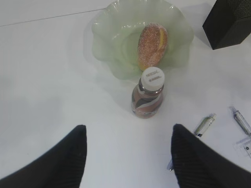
How far sideways must you move the gripper to be aligned with the ruffled green plate @ (106, 47)? Give it in centimeters. Around 4.8 cm left.
Are the gripper fingertips closer than 17 cm to the sugared bread @ (151, 44)? Nope
Tell me whether the jaws would still fall short of the ruffled green plate @ (106, 47) once pushed 20 cm along their axis. Yep
Tell me how much farther the gripper must advance to line up with the white-capped coffee @ (148, 96). Give it in centimeters. I'd say 16.4 cm.
how far left or right do the fingers have to go to be in line with the white-capped coffee @ (148, 96)
Give it in centimeters. Probably 3.1 cm right.
